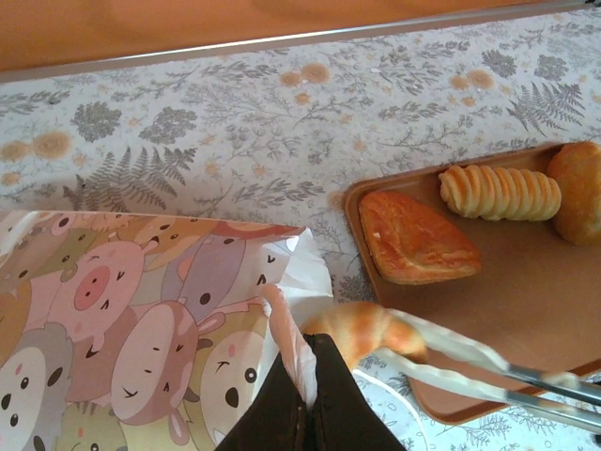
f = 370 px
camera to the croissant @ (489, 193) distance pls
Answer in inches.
16.6

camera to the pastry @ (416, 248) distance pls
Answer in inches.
15.0

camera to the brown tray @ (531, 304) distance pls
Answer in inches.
16.1

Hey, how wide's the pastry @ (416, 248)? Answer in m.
0.099

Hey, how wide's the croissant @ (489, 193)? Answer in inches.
2.5

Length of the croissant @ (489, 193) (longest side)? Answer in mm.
143

